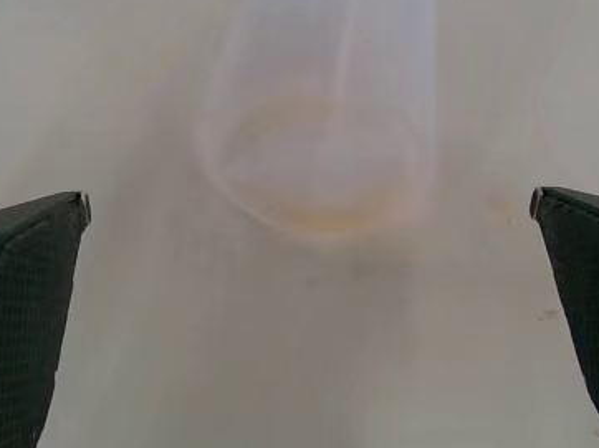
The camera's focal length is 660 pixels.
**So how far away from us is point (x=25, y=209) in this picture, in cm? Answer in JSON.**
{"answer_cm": 8.7}

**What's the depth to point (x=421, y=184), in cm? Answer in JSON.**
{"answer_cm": 24.8}

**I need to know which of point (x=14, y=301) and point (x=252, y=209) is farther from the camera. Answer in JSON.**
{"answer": "point (x=252, y=209)"}

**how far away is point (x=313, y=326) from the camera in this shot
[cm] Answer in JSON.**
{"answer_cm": 20.1}

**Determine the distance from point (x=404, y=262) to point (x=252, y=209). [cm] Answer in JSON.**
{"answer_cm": 5.5}

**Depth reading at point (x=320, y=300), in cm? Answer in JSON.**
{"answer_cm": 20.8}

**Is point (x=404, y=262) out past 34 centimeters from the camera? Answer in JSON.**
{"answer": false}

